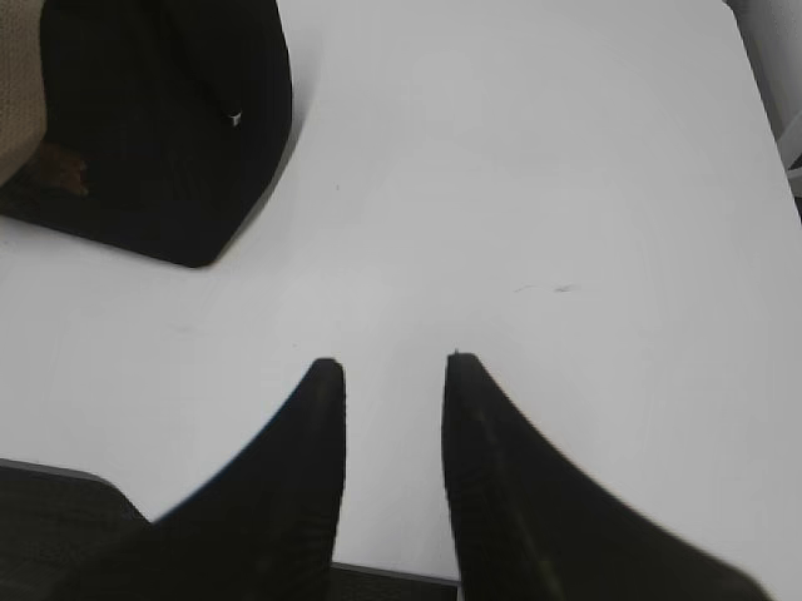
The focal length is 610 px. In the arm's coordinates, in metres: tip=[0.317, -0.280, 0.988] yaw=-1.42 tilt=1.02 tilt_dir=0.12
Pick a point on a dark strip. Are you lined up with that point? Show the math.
Dark strip: pixel (390, 580)
Where the gripper would land, going straight down: (367, 584)
Gap right in the image ≈ 0.011 m
Gap up in the image ≈ 0.002 m
Image right, in the arm's axes = (cos(yaw), sin(yaw)) = (cos(-1.42), sin(-1.42)) = (0.150, -0.989)
Image up, in the arm's axes = (-sin(yaw), cos(yaw)) = (0.989, 0.150)
Move = gap right × image right + gap up × image up = 0.011 × (0.150, -0.989) + 0.002 × (0.989, 0.150) = (0.004, -0.011) m
New position = tip + move = (0.317, -0.280) + (0.004, -0.011) = (0.321, -0.291) m
Length of the move = √(0.004² + (-0.011)²) = 0.012 m
Lined up (within 0.02 m)? 0.012 < 0.02, so yes
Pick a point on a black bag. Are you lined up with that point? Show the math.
Black bag: pixel (164, 125)
Where the gripper would land, going straight down: (367, 584)
Gap right in the image ≈ -0.115 m
Gap up in the image ≈ 0.212 m
Image right, in the arm's axes = (cos(yaw), sin(yaw)) = (cos(-1.42), sin(-1.42)) = (0.150, -0.989)
Image up, in the arm's axes = (-sin(yaw), cos(yaw)) = (0.989, 0.150)
Move = gap right × image right + gap up × image up = -0.115 × (0.150, -0.989) + 0.212 × (0.989, 0.150) = (0.192, 0.146) m
New position = tip + move = (0.317, -0.280) + (0.192, 0.146) = (0.509, -0.134) m
Length of the move = √(0.192² + 0.146²) = 0.241 m
Lined up (within 0.02 m)? 0.241 ≥ 0.02, so no
